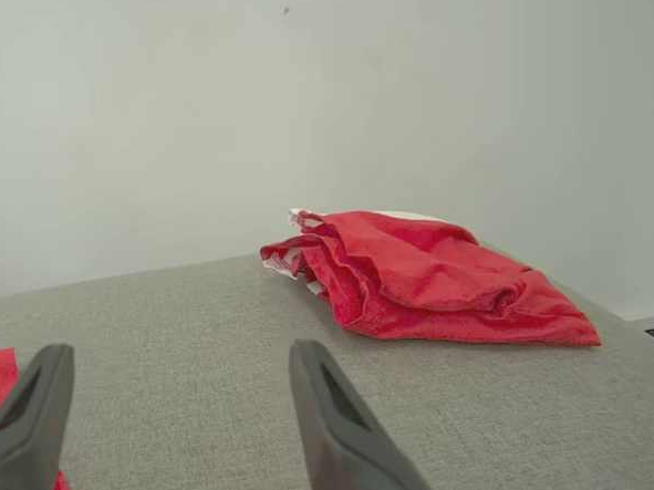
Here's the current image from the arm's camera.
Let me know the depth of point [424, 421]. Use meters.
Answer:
It's roughly 0.282 meters from the lens.
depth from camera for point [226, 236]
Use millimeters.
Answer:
It's roughly 660 millimeters from the lens.
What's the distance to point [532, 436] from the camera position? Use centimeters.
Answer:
That's 28.0 centimeters.
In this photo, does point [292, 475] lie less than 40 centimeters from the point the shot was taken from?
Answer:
Yes.
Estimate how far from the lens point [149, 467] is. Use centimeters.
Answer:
About 24.0 centimeters.
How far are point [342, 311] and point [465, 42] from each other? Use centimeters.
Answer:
46.0 centimeters or so.
